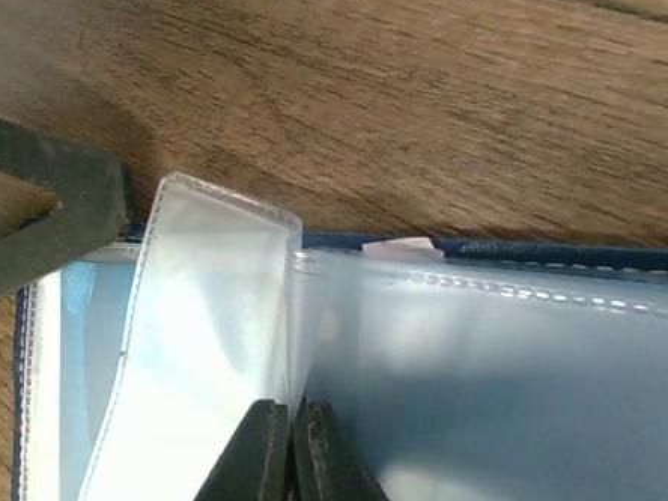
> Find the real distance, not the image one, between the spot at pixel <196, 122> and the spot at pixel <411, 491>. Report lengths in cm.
7.5
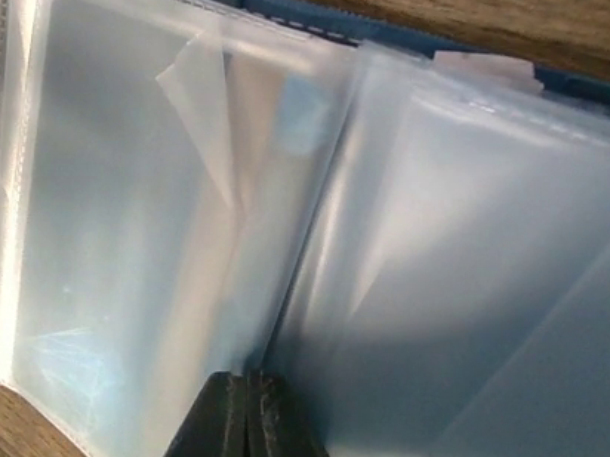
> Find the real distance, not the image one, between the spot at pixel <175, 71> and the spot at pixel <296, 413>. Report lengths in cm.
5.5
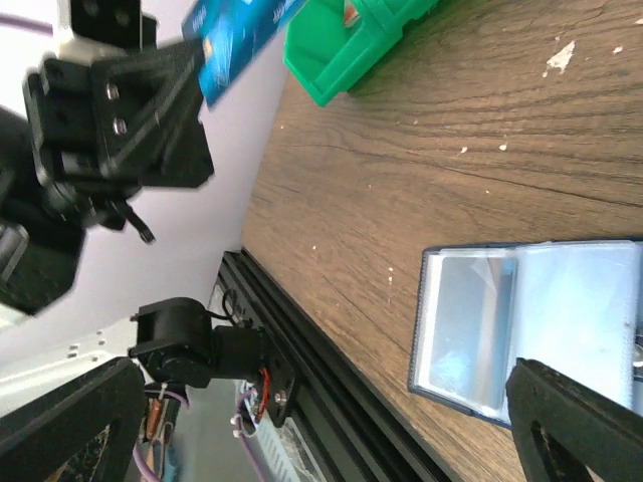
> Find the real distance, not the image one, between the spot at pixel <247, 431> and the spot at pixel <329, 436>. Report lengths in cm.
18.7
